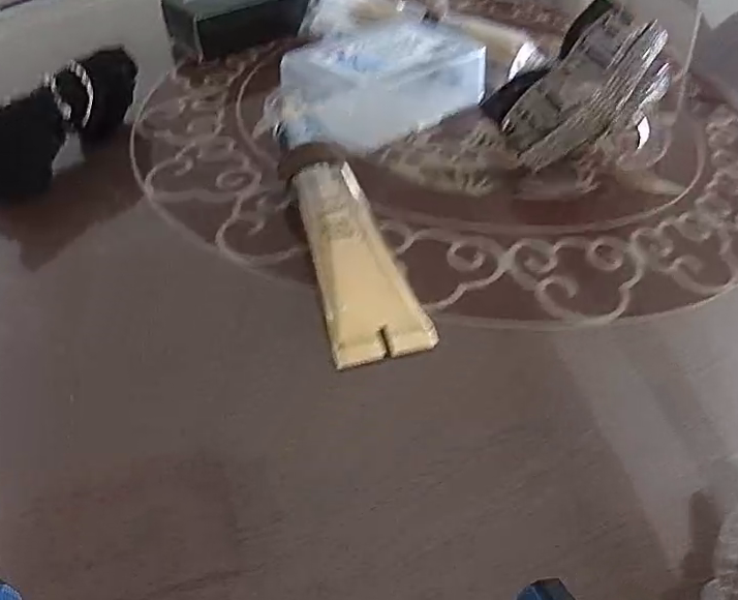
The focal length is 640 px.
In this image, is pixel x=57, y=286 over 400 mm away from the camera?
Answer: no
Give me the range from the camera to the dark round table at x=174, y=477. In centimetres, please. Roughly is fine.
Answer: approx. 18 cm
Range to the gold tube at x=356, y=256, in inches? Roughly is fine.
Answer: approx. 9 in
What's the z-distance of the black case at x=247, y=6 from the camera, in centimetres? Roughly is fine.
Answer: approx. 35 cm
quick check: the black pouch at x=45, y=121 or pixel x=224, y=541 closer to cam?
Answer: pixel x=224, y=541
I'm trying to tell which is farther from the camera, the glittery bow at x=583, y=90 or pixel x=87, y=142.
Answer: pixel x=87, y=142
